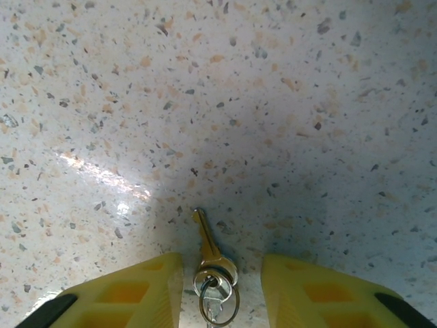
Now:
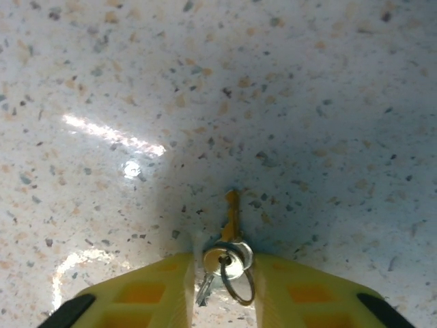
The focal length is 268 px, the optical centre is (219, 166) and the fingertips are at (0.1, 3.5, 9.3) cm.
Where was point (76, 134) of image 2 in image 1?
[66, 194]
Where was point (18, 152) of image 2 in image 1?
[14, 205]
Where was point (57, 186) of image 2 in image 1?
[44, 237]
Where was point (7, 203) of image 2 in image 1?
out of view
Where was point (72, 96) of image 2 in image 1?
[68, 164]
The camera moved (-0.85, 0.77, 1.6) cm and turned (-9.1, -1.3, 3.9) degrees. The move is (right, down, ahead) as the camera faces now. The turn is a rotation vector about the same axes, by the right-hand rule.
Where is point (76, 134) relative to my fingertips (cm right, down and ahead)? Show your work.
In image 1: (66, 194)
Lens distortion: small
With the camera's turn undone = (66, 194) rotated by (9.1, 1.3, -3.9) degrees = (76, 161)
Disparity in y = 161 - 134 = 27 px
Pixels from centre = 161 - 166 = -5 px
Depth = (focal length × move down - pixels from centre × move ahead) / disparity = (268 × 0.77 - (-5) × 1.6) / 27 = (206.36 - (-8)) / 27 = 214.36 / 27 = 7.9 cm
Right of the camera = (x - centre x) × depth / focal length = (76 - 219) × 7.9 / 268 = -4.2 cm
Down from the camera = (y - centre y) × depth / focal length = (134 - 166) × 7.9 / 268 = -0.9 cm
From the fingertips = (right, down, depth) - fingertips = (-4.2, -0.9, 7.9) - (0.1, 3.5, 9.3) = (-4.3, -4.4, -1.4) cm
Between the fingers? no
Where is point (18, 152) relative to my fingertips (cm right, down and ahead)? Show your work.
In image 1: (14, 205)
Lens distortion: small
With the camera's turn undone = (14, 205) rotated by (9.1, 1.3, -3.9) degrees = (28, 175)
Disparity in y = 175 - 152 = 23 px
Pixels from centre = 175 - 166 = 9 px
Depth = (focal length × move down - pixels from centre × move ahead) / disparity = (268 × 0.77 - 9 × 1.6) / 23 = (206.36 - 14.4) / 23 = 191.96 / 23 = 8.3 cm
Right of the camera = (x - centre x) × depth / focal length = (18 - 219) × 8.3 / 268 = -6.2 cm
Down from the camera = (y - centre y) × depth / focal length = (152 - 166) × 8.3 / 268 = -0.4 cm
From the fingertips = (right, down, depth) - fingertips = (-6.2, -0.4, 8.3) - (0.1, 3.5, 9.3) = (-6.3, -3.9, -1.0) cm
Between the fingers? no
